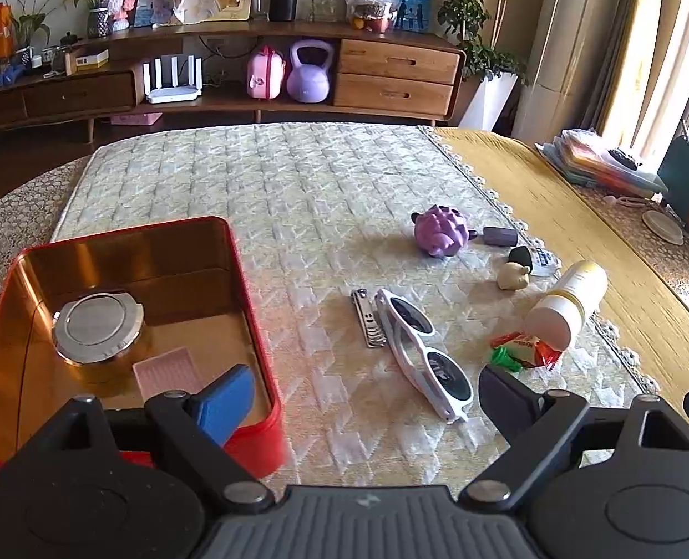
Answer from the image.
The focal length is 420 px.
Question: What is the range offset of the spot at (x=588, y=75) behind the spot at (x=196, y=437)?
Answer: Around 53.8 inches deeper.

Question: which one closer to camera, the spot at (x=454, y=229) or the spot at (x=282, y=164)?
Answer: The spot at (x=454, y=229) is in front.

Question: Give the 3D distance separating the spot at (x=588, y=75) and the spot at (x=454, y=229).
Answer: Roughly 66.4 inches in a straight line.

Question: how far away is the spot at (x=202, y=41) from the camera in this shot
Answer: Approximately 62.2 inches.

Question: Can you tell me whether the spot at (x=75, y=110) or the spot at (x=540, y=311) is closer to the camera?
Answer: The spot at (x=540, y=311).

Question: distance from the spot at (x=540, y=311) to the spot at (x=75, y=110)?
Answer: Looks like 73.7 inches.

